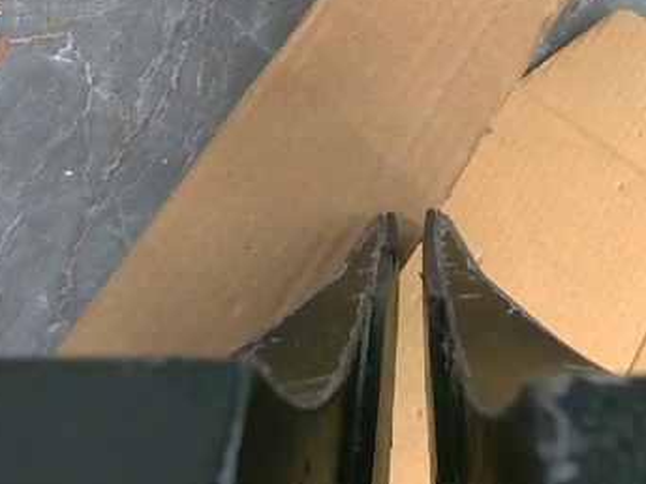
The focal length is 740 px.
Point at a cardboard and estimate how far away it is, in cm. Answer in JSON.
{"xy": [363, 119], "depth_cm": 16.1}
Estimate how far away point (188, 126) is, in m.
0.243
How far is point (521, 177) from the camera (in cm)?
26.4
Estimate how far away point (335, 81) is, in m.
0.164
